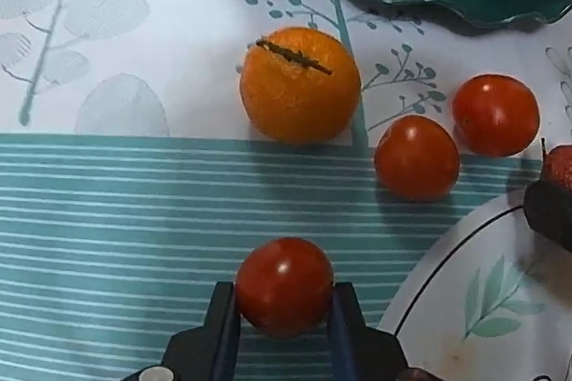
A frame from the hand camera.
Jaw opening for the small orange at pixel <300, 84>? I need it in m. 0.038 m.
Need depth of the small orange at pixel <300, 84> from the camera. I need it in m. 0.125 m.
